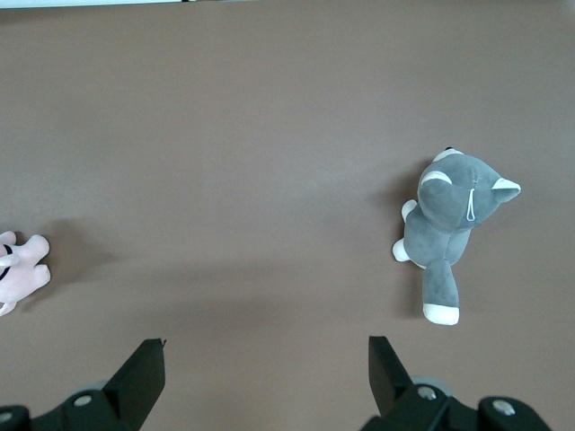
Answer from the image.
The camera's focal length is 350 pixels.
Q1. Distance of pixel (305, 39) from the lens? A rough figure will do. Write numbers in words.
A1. twenty-five inches

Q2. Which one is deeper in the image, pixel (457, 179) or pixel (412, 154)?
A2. pixel (412, 154)

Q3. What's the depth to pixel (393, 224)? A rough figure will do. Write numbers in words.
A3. twenty-five inches

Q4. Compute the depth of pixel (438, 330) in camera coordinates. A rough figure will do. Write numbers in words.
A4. twenty-five inches

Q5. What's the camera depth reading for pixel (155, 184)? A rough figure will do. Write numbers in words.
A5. twenty-five inches

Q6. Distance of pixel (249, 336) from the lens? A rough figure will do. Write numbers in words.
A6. twenty-five inches

